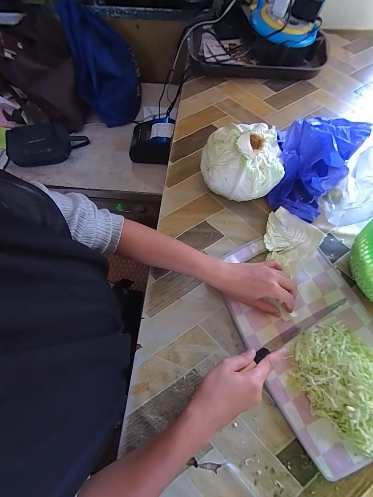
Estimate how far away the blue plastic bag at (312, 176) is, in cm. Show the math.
Opposite edges: (325, 118), (307, 222)
Physical size ≈ 21.4 cm
Size in the image = sqrt((325 - 307)^2 + (222 - 118)^2) = 106 px
Focal length ≈ 220 px
Distance = focal length * physical size / size in the image = 220 * 21.4 / 106 = 44.4 cm
